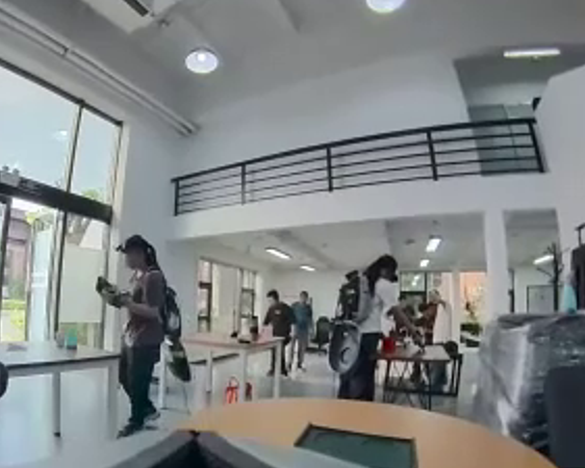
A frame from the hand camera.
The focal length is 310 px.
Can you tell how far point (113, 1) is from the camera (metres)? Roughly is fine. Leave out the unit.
3.5

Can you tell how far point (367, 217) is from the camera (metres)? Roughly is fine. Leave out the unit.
4.6

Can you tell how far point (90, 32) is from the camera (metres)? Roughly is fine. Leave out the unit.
3.8

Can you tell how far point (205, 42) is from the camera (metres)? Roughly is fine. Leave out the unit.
5.2

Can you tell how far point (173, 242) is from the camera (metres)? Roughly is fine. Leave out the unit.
5.7

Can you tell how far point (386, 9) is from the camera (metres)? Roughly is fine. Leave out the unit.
4.0

